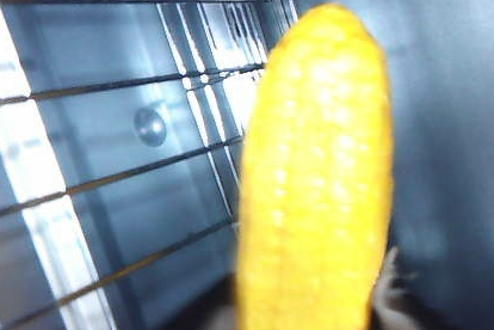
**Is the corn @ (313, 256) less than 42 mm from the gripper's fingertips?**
yes

